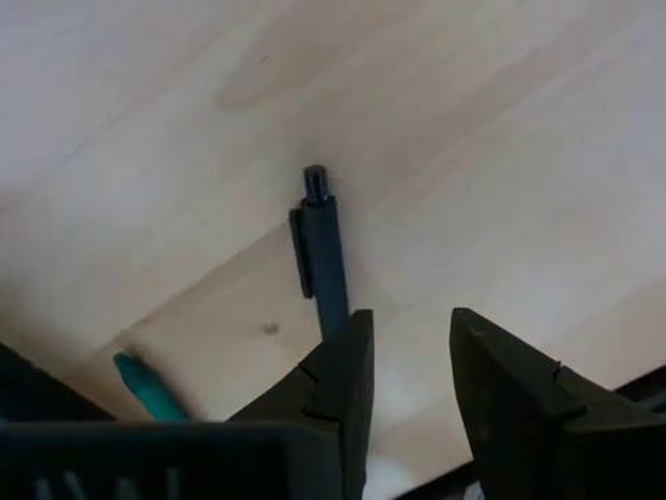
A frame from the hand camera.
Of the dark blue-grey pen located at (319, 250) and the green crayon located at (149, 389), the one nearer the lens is the dark blue-grey pen.
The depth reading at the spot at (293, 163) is 0.126 m.
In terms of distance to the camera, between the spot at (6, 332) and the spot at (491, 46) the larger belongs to the spot at (6, 332).
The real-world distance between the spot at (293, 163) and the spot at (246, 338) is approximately 0.064 m.
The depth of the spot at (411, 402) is 0.174 m.
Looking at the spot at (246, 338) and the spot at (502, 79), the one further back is the spot at (246, 338).
